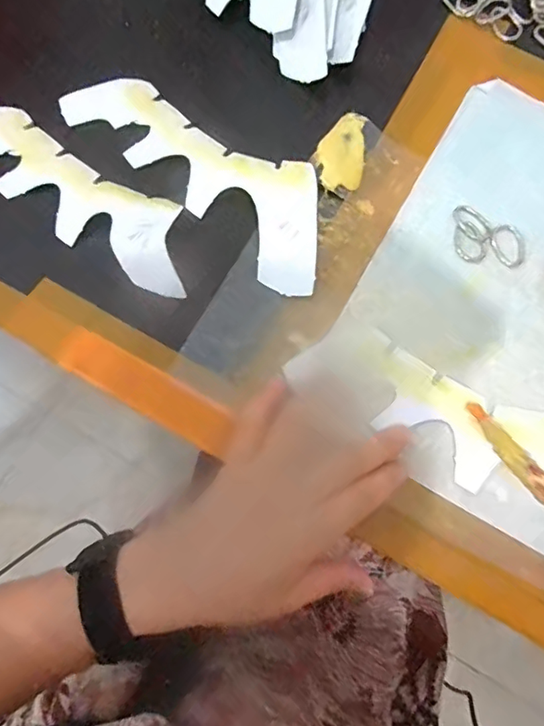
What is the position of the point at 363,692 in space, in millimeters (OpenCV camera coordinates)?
(73, 263, 411)

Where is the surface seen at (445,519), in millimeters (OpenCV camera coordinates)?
(107, 96, 316)

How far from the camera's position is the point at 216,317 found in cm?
33.6

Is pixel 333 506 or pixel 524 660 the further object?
pixel 524 660

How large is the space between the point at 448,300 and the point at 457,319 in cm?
1.4

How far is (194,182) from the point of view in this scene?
0.35 meters

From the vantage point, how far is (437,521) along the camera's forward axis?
1.041 ft

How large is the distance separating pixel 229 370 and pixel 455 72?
0.26 m

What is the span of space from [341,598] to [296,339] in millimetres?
274

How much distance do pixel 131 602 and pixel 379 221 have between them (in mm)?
270

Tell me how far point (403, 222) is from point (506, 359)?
0.11 metres

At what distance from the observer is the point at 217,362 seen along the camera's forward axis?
331mm

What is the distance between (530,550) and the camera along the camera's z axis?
0.30 m

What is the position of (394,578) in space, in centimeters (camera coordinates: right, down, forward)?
(11.3, 19.8, 47.3)

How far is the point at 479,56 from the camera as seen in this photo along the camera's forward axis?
0.37 metres

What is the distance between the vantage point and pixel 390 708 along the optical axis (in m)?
0.42

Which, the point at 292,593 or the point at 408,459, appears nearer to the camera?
the point at 292,593

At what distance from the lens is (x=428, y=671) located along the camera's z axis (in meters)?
0.44

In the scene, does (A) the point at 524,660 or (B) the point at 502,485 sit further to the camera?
(A) the point at 524,660

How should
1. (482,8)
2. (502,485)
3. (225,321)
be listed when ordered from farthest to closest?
(482,8) → (225,321) → (502,485)

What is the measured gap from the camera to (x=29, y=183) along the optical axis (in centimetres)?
35.6

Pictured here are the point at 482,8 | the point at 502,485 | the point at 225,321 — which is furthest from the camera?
the point at 482,8

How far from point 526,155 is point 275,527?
0.30 m
